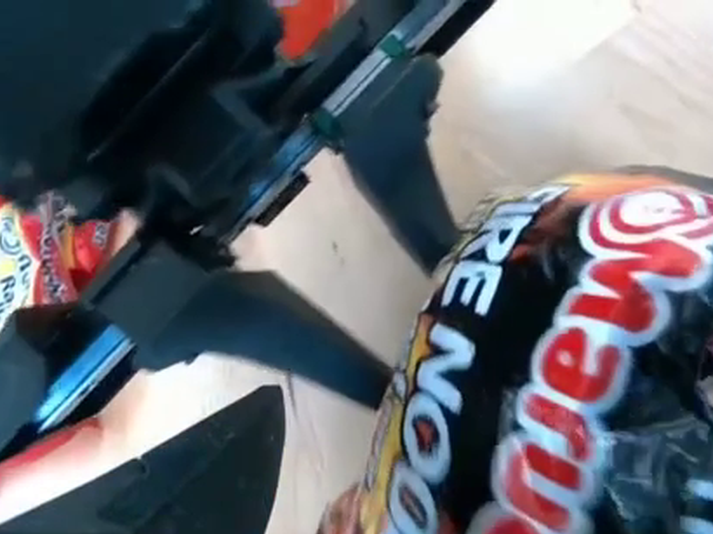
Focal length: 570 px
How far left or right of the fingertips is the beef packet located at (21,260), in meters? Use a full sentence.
The sideways correction needed to align the end effector with the beef packet located at (21,260) is 0.190 m left.
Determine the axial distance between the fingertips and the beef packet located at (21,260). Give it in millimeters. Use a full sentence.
The remaining forward travel before the fingers are even with the beef packet located at (21,260) is 162 mm.
